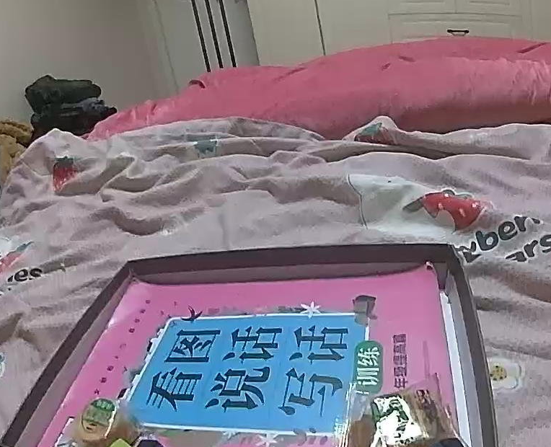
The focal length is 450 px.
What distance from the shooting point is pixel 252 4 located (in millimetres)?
2479

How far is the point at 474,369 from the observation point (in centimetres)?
23.8

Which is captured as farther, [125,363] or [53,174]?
[53,174]

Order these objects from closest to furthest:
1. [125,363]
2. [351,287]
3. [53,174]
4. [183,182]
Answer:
[125,363], [351,287], [183,182], [53,174]

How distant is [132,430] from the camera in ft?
0.824

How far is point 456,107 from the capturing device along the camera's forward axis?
70.6cm

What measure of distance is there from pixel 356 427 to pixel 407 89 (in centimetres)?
65.6

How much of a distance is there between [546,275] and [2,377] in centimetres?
47.9

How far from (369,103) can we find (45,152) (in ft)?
1.924

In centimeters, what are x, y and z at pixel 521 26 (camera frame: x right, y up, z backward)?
(139.1, 126.8, -216.4)

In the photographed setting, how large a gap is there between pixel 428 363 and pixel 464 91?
602 mm

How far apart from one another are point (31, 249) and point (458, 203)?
51.3cm

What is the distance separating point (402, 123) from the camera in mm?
712

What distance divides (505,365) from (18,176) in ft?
2.665

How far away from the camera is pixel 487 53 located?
1208mm

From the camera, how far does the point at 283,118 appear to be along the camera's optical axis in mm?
741

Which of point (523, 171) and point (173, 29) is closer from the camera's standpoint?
point (523, 171)

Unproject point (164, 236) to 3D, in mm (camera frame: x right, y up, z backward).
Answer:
(-129, -11, -504)

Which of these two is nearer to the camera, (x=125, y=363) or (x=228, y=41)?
(x=125, y=363)

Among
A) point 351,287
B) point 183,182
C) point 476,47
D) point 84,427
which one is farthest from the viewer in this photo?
point 476,47

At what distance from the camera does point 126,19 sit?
2.925 m

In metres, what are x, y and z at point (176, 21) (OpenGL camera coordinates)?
(-0.769, 1.611, -3.165)

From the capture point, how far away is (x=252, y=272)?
395 millimetres
